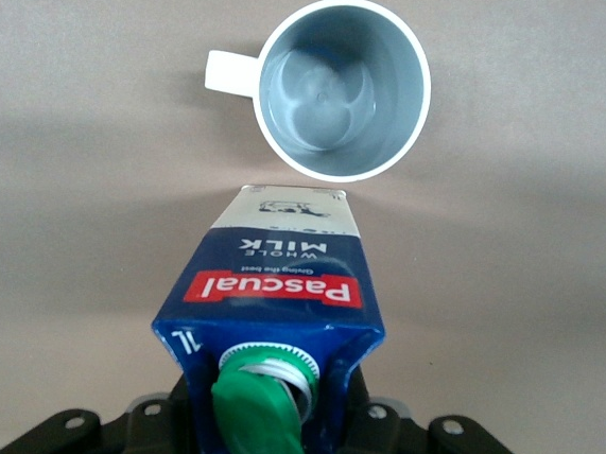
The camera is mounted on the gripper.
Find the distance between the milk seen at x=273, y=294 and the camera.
about 12.0 cm
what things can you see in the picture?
a white mug, a blue milk carton with a green cap, and parts of a black gripper on a plain beige-grey surface.
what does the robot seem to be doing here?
pouring into a mug
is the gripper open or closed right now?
closed around a carton
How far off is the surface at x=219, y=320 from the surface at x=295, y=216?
about 9.8 cm
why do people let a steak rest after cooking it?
resting helps the meat hold on to its juices so fewer run out when you cut it.
